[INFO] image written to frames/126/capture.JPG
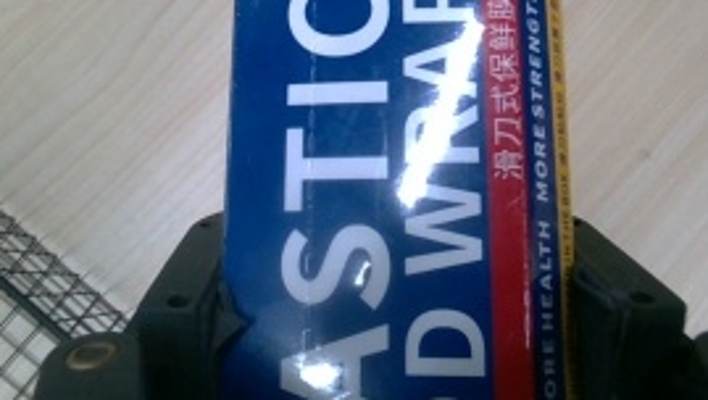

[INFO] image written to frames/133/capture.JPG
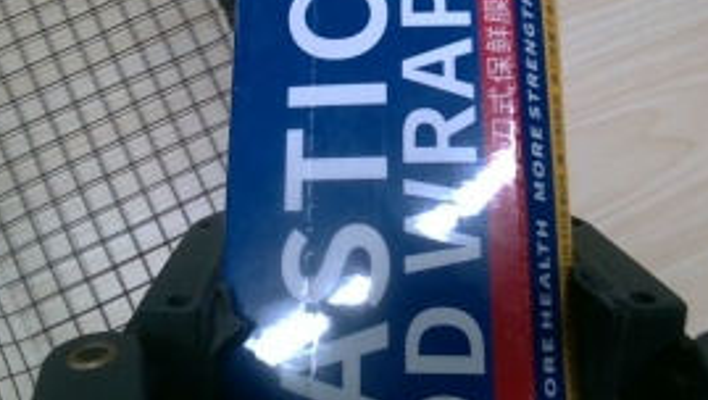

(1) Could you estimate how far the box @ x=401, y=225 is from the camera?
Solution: 7.9 cm.
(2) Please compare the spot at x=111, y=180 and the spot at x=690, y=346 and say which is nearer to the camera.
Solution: The spot at x=690, y=346.
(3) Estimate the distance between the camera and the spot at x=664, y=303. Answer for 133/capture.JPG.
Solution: 7.2 cm.
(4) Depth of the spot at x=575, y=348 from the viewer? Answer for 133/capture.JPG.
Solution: 7.9 cm.
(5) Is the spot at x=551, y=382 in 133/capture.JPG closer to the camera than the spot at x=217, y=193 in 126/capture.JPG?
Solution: Yes.
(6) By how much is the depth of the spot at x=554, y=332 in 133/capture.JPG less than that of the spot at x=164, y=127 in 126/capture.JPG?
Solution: 18.7 cm.
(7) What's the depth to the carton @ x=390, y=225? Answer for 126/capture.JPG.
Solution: 7.9 cm.
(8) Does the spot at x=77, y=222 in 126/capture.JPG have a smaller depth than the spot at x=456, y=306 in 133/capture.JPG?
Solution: No.
